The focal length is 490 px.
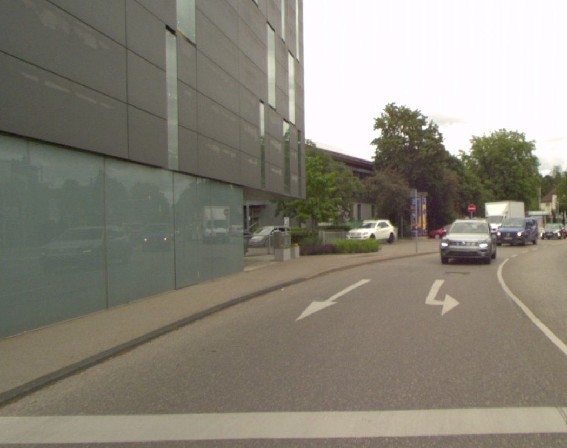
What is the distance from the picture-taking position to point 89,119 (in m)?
9.54

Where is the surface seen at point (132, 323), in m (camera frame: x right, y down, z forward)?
(-2.33, 1.68, 9.18)

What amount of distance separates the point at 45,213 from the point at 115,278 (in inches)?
82.6

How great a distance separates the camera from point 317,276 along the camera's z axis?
1425 centimetres

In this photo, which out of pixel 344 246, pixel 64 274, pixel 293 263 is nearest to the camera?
pixel 64 274

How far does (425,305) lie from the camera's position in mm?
9371

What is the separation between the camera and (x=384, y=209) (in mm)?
43098

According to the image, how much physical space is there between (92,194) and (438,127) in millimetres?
42259

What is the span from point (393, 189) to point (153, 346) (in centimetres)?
3514

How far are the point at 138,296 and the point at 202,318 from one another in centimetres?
228

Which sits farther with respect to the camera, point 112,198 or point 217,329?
point 112,198

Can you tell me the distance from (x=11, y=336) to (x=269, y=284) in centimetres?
632

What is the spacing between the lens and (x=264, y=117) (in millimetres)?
18680

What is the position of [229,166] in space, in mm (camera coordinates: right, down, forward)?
(-1307, -1682, 15435)

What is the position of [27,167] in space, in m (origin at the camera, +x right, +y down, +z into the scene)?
(-3.49, -0.81, 8.42)

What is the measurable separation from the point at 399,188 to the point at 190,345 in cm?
3527

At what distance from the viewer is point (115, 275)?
33.7ft

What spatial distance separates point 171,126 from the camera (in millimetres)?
12452

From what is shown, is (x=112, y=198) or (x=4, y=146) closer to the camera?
(x=4, y=146)

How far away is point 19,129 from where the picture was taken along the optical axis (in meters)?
8.10

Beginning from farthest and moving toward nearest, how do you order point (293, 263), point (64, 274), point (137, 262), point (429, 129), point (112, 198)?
1. point (429, 129)
2. point (293, 263)
3. point (137, 262)
4. point (112, 198)
5. point (64, 274)

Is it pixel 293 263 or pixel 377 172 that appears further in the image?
pixel 377 172

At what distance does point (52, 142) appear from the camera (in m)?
8.72
